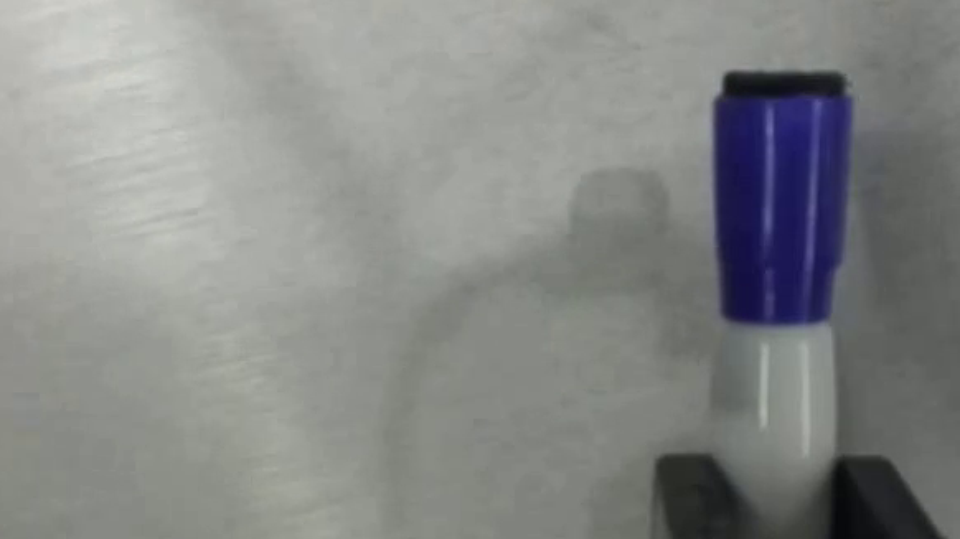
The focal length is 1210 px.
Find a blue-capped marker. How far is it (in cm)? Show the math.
Pixel: (779, 126)
Edge pixels: (716, 355), (834, 356)
Size in the image = √((834 − 716)² + (356 − 355)²) = 118 px
Real size ≈ 1.6 cm
Depth = focal length × real size ÷ size in the image = 1210 × 1.6 ÷ 118 = 16.4 cm
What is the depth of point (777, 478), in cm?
17.3
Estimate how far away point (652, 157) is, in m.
0.233
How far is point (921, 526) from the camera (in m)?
0.144
